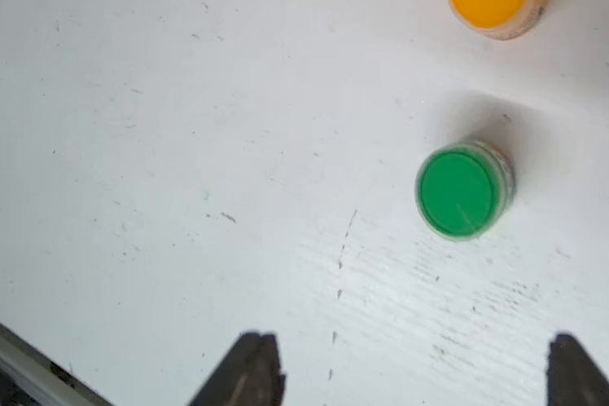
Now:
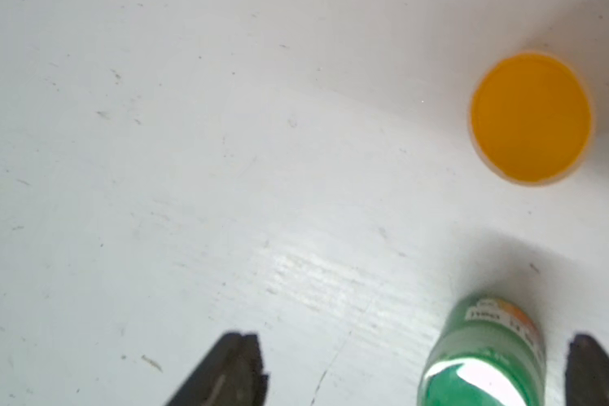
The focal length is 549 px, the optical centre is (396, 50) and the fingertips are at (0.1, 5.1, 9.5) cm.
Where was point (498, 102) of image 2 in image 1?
out of view
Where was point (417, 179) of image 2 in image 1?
[421, 59]
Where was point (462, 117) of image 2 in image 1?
out of view
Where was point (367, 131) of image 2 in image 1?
[385, 27]
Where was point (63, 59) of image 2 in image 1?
out of view
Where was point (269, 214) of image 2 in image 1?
[315, 95]
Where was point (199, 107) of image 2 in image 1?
[264, 23]
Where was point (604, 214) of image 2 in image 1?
[555, 72]
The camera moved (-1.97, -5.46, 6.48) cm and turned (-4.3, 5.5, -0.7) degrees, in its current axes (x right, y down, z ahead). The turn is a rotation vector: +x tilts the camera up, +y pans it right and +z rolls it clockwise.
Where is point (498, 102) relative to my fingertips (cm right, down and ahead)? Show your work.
In image 1: out of view, so can't triangulate
Estimated depth: about 14.6 cm
Right of the camera = (x - centre x) * depth / focal length = (498 - 396) * 14.6 / 549 = 2.7 cm
Down from the camera = (y - centre y) * depth / focal length = (102 - 50) * 14.6 / 549 = 1.4 cm
Offset = (right, down, depth) - fingertips = (2.7, 1.4, 14.6) - (0.1, 5.1, 9.5) = (2.6, -3.7, 5.1) cm
Would the fingertips close on that exact spot? no
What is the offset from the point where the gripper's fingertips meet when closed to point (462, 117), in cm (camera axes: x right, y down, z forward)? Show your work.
In image 1: out of view, so can't triangulate
Estimated depth: about 18.0 cm
Right of the camera: about 2.2 cm
Down from the camera: about 2.0 cm
Offset = (right, down, depth) - fingertips = (2.2, 2.0, 18.0) - (0.1, 5.1, 9.5) = (2.1, -3.1, 8.5) cm
Would the fingertips close on that exact spot? no
